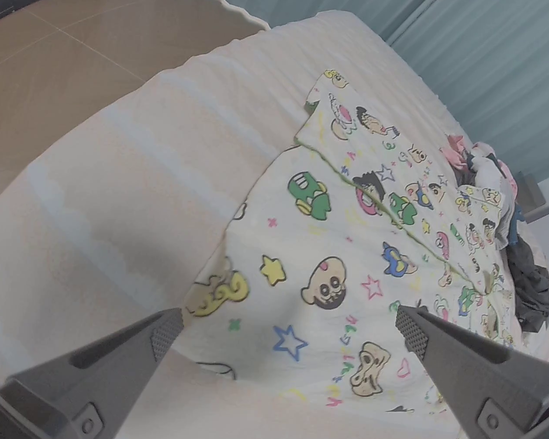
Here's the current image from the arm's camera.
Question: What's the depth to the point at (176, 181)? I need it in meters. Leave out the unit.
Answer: 0.149

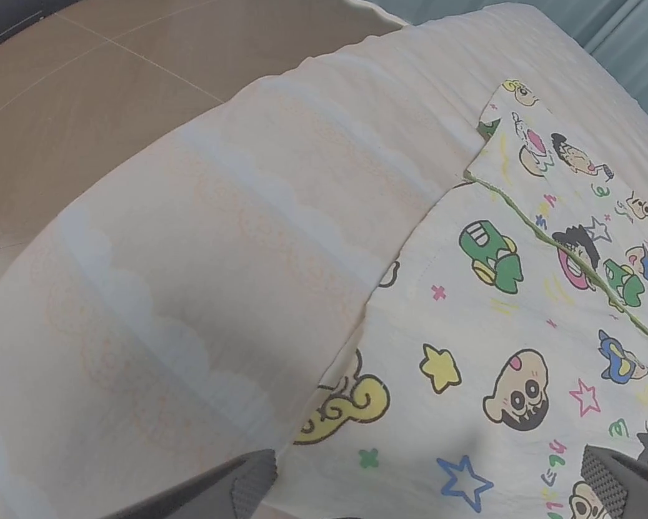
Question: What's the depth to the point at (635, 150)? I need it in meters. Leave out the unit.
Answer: 0.404

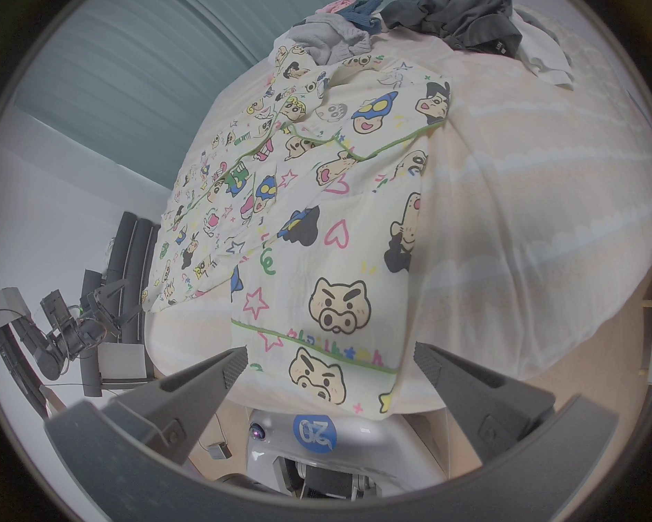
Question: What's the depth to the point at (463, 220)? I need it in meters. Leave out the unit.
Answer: 0.104

